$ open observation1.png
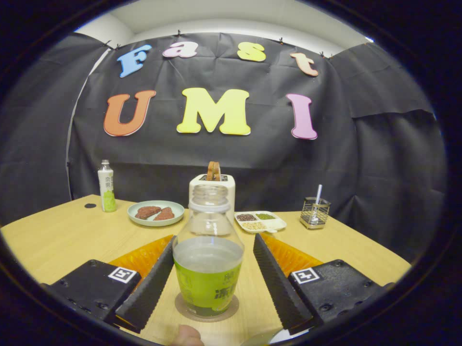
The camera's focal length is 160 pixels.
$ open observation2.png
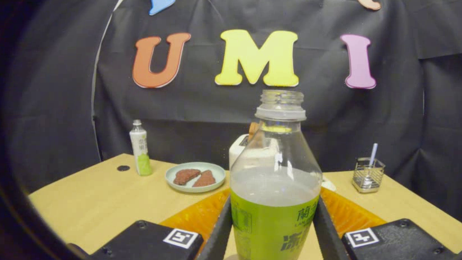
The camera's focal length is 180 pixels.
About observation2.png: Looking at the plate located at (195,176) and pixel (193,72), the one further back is pixel (193,72).
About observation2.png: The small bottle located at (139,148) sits 57.2 cm from the camera.
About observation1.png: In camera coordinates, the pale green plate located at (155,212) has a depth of 49.7 cm.
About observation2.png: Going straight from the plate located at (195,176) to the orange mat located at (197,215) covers 51.8 cm.
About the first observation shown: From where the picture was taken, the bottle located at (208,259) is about 9.7 cm away.
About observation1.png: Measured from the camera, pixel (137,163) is 63.0 cm away.
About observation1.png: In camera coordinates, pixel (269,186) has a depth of 70.5 cm.
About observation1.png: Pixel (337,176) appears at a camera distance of 73.9 cm.
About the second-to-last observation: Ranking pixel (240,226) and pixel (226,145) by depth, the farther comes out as pixel (226,145).
